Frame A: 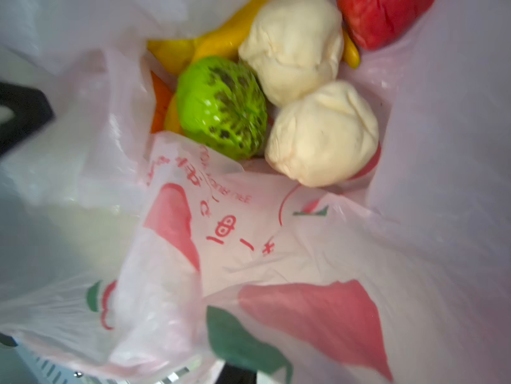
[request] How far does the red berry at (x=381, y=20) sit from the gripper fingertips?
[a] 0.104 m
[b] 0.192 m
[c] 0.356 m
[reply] b
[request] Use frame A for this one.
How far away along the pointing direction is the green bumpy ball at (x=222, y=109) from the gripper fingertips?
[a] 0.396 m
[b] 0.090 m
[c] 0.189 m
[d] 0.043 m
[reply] b
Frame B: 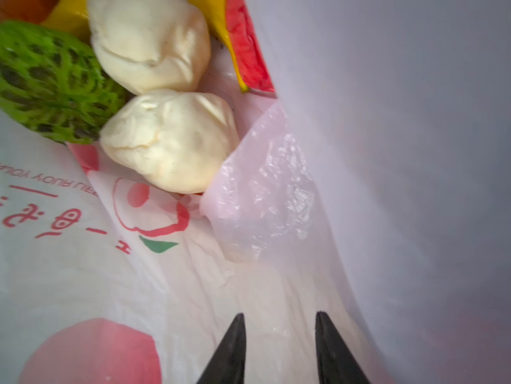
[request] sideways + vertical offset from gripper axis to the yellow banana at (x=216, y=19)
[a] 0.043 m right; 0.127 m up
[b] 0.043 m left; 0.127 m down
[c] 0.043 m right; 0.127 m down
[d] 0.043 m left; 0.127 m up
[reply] d
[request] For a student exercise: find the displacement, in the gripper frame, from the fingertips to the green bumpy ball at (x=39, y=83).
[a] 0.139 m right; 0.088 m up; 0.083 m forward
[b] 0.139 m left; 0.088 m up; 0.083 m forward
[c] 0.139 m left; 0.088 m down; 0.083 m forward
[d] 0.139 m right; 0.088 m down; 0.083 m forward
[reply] b
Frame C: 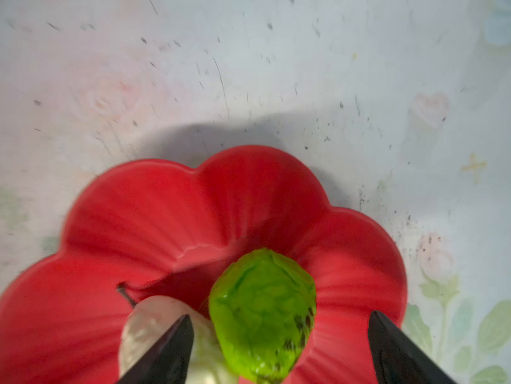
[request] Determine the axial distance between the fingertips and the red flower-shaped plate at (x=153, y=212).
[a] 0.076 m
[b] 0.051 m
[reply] a
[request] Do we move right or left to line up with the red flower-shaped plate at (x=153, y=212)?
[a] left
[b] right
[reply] a
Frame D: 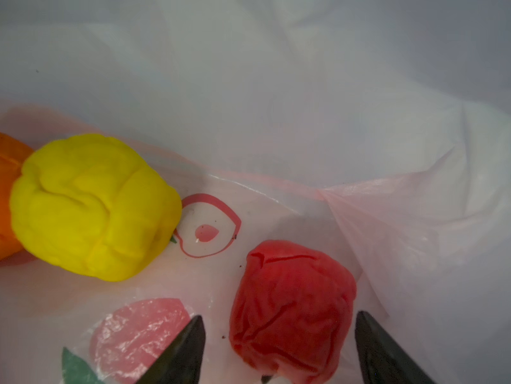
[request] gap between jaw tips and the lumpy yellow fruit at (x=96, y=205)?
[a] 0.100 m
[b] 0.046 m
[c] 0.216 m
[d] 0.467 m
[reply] a
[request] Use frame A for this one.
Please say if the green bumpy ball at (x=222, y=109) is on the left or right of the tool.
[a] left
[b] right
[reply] a
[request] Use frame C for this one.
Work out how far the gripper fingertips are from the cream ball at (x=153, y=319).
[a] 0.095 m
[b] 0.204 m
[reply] a
